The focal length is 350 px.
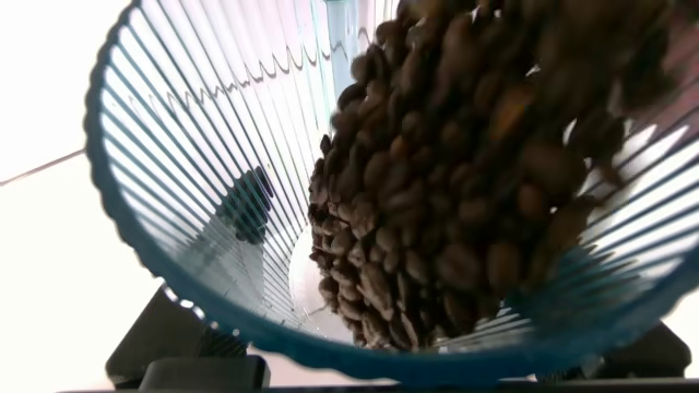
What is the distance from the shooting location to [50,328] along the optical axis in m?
0.24

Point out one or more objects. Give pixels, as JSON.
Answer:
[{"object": "cup", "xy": [197, 142]}]
